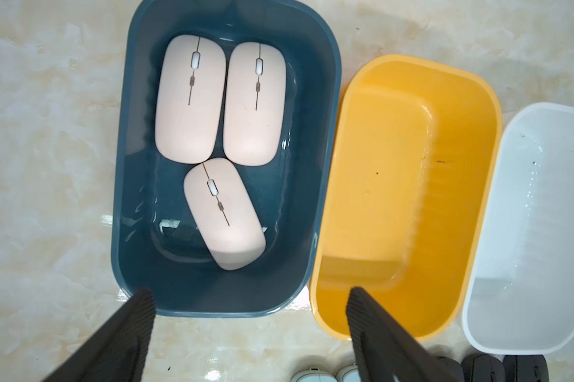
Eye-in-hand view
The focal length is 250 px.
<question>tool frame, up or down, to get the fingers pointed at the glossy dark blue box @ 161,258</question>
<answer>down</answer>
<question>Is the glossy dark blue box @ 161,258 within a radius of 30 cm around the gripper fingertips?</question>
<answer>yes</answer>
